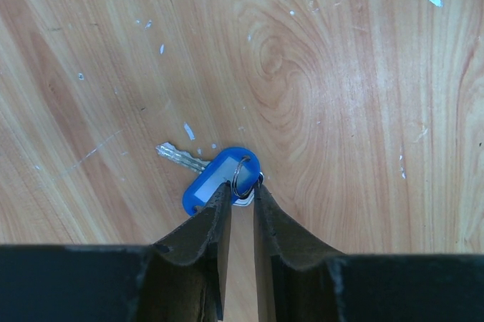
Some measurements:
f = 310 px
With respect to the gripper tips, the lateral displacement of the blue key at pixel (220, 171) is 0.4 inches to the left.
